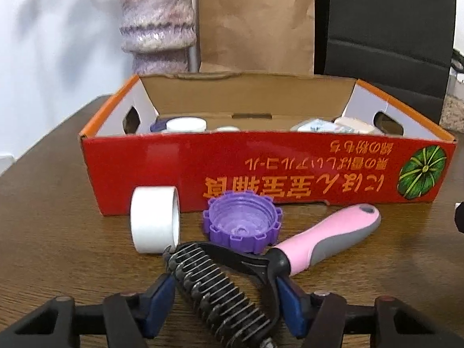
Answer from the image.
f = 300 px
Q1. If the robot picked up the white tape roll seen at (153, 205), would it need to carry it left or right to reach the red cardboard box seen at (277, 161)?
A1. right

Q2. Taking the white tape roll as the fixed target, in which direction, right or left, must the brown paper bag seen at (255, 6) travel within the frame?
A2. left

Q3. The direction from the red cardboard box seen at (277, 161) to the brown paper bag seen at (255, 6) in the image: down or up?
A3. up

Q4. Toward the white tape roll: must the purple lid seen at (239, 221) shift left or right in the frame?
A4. left

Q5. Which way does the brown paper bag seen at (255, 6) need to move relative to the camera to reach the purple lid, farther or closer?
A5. closer

